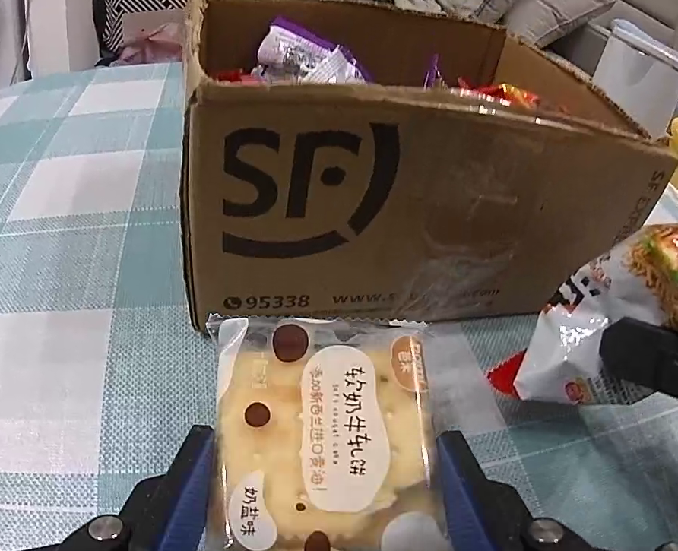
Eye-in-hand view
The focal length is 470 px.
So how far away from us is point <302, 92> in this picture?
0.139m
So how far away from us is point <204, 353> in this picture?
0.208m
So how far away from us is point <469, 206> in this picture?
0.187m
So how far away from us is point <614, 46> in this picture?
0.650m
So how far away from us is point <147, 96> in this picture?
0.423m
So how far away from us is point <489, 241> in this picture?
0.205m
